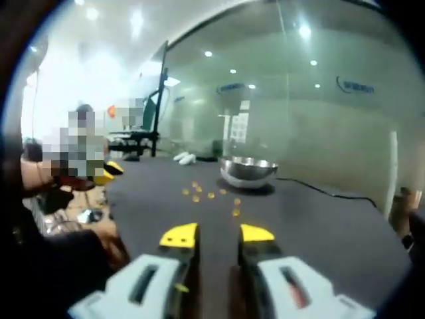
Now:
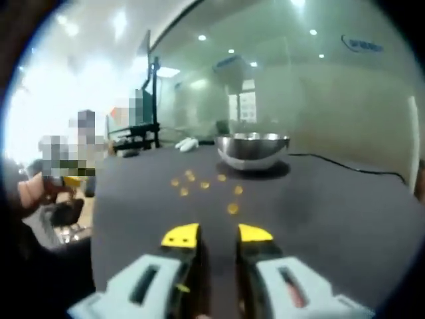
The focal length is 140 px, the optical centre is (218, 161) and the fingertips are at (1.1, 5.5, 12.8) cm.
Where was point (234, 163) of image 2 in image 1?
[233, 181]
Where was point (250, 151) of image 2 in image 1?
[246, 174]
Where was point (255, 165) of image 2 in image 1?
[249, 184]
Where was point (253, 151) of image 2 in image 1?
[248, 173]
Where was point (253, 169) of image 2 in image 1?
[247, 187]
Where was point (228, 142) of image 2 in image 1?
[229, 164]
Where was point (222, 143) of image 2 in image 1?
[224, 164]
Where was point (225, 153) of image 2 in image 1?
[226, 172]
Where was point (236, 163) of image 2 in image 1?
[235, 181]
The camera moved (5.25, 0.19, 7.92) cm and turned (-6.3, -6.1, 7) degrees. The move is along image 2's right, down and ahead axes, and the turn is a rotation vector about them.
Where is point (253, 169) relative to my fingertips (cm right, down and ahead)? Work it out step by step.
In image 1: (247, 187)
Lens distortion: small
With the camera's turn undone = (247, 187) rotated by (6.3, 6.1, -7) degrees = (265, 167)
Disparity in x = 265 - 253 = 12 px
Pixels from centre = 265 - 218 = 47 px
Depth = (focal length * move right - pixels from centre * move ahead) / disparity = (140 * 5.25 - 47 * 7.92) / 12 = (735 - 372.24) / 12 = 362.76 / 12 = 30.2 cm
Right of the camera = (x - centre x) * depth / focal length = (253 - 218) * 30.2 / 140 = 7.5 cm
Down from the camera = (y - centre y) * depth / focal length = (169 - 161) * 30.2 / 140 = 1.7 cm
Offset = (right, down, depth) - fingertips = (7.5, 1.7, 30.2) - (1.1, 5.5, 12.8) = (6.4, -3.8, 17.4) cm
If I closed now, would that point be between the fingertips? no
